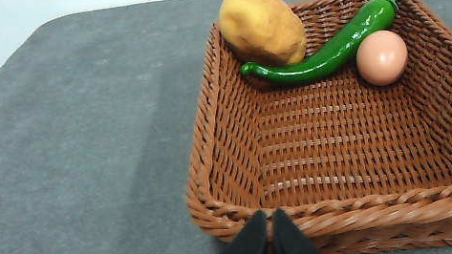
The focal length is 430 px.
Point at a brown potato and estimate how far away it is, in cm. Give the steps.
Position in the image: (261, 27)
Edges: (218, 26), (303, 26)
Span in pixels = 303 - 218 = 85 px
Real span ≈ 7.6 cm
Distance from the camera = focal length * real span / span in pixels = 430 * 7.6 / 85 = 38.4 cm
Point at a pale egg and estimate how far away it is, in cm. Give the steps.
Position in the image: (382, 58)
Edges: (369, 83), (394, 32)
Span in pixels = sqrt((394 - 369)^2 + (83 - 32)^2) = 57 px
Real span ≈ 4.9 cm
Distance from the camera = focal length * real span / span in pixels = 430 * 4.9 / 57 = 37.0 cm
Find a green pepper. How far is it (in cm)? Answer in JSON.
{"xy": [325, 56], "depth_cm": 39.2}
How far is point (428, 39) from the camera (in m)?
0.35
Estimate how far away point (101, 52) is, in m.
0.55
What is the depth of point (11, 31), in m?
0.69
